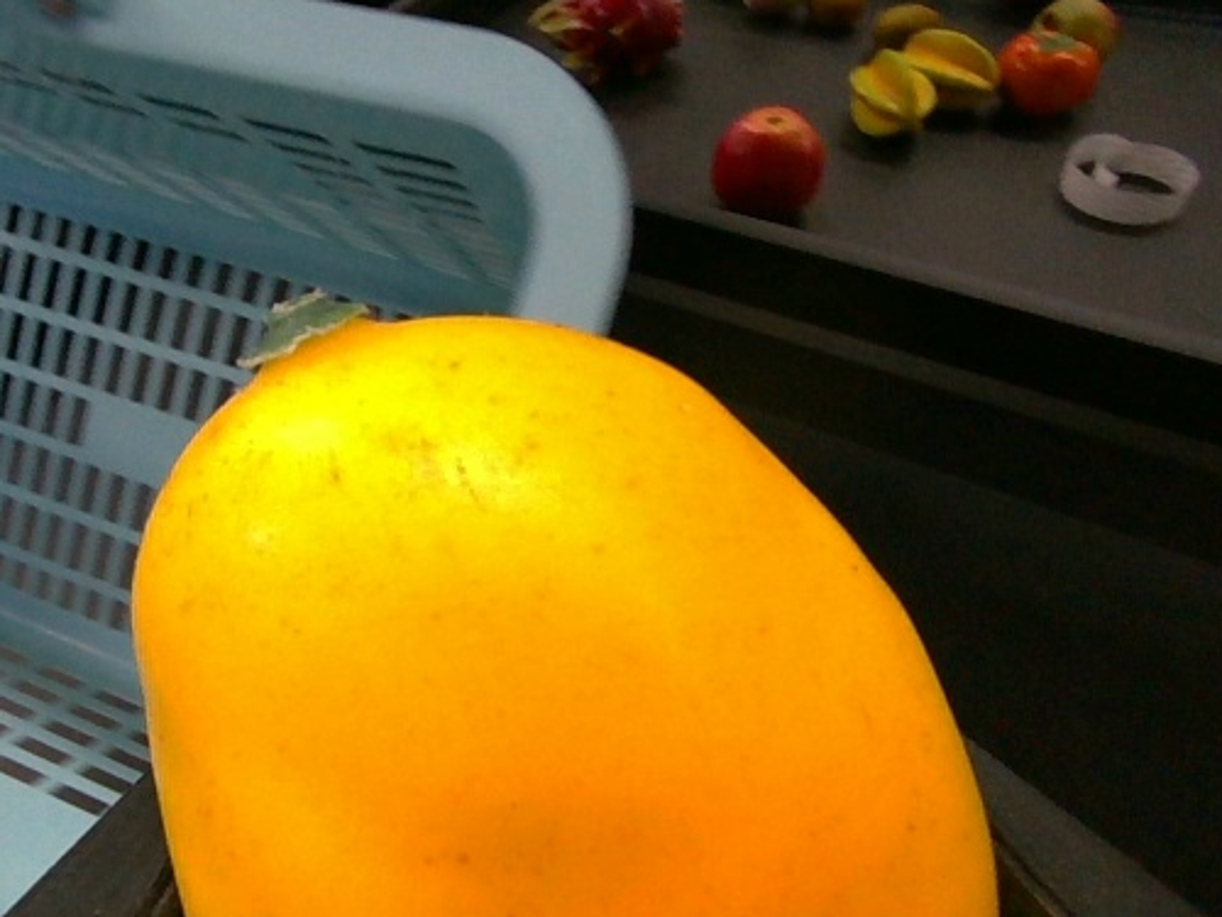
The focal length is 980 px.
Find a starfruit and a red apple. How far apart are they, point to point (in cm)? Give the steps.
Starfruit: pixel (920, 79), depth ≈ 94.2 cm
Red apple: pixel (766, 162), depth ≈ 85.3 cm
Gap across the image ≈ 21.1 cm
Depth gap = 94.2 - 85.3 = 8.9 cm
Total distance = sqrt(gap across the image^2 + depth gap^2) = sqrt(21.1^2 + 8.9^2) = 22.9 cm
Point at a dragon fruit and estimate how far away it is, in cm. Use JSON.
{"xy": [607, 23], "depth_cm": 102.6}
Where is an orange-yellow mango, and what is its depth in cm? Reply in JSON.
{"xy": [563, 712], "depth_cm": 6.0}
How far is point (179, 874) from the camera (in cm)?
6.9
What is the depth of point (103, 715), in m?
0.406
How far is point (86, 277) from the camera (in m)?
0.424
